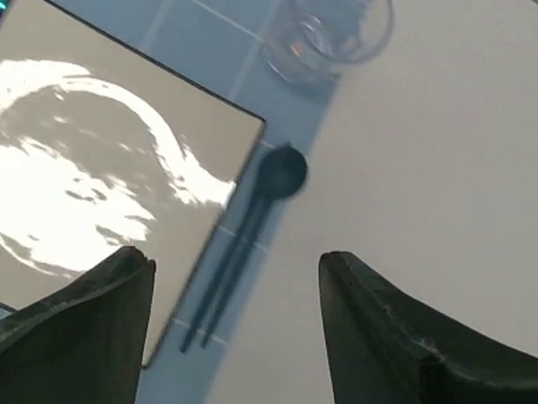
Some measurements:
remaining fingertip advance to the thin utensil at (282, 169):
22.2 cm.
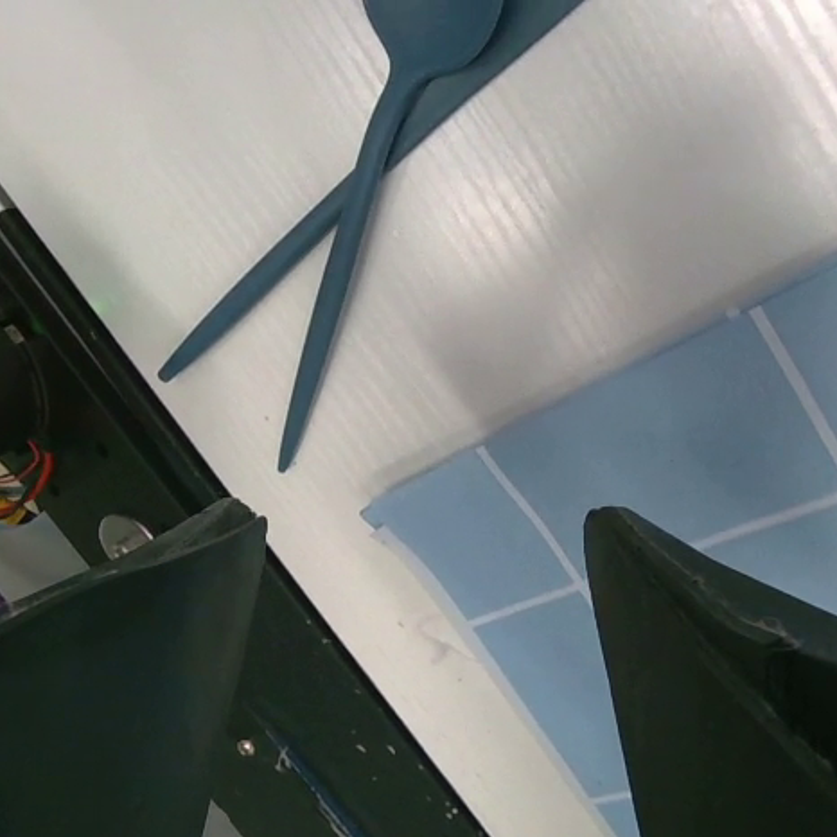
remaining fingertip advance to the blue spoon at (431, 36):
9.8 cm.
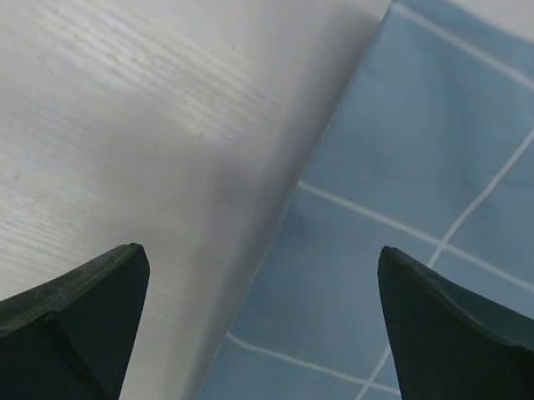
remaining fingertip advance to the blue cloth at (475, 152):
7.3 cm.
